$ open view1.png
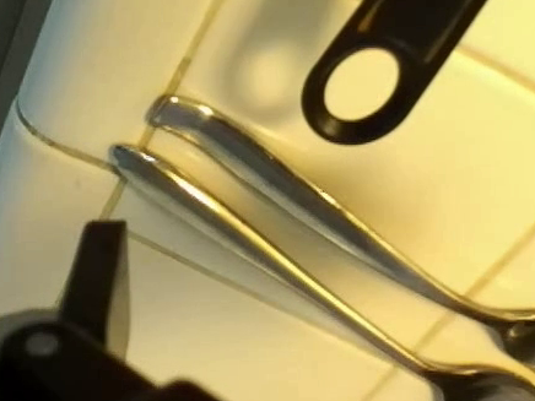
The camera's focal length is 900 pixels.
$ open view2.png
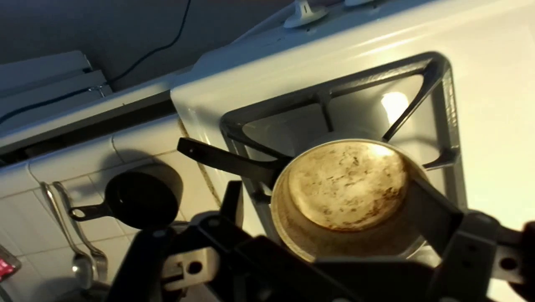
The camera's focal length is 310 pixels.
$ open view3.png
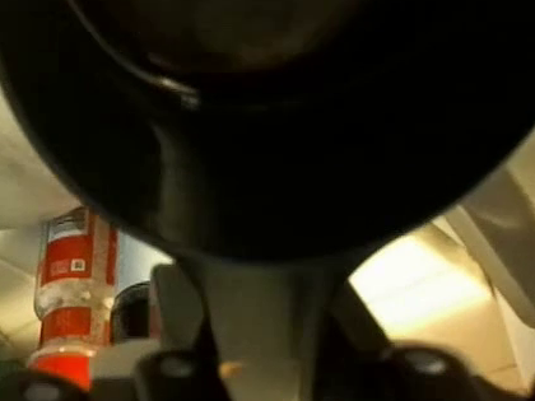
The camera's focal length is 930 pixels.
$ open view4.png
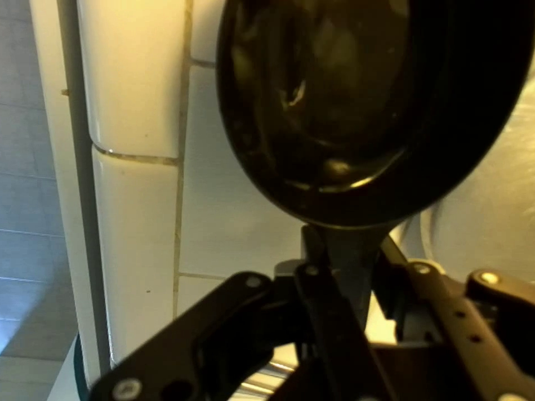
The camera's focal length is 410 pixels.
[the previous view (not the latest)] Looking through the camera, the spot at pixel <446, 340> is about 596 mm away.
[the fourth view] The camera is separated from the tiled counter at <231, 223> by 198 mm.
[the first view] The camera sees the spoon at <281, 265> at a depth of 278 mm.
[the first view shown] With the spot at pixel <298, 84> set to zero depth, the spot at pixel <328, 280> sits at 43 mm.
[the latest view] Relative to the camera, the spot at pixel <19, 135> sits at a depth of 1166 mm.
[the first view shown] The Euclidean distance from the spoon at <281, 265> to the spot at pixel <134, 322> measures 68 mm.
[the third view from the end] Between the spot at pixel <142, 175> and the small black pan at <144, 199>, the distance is 43 mm.
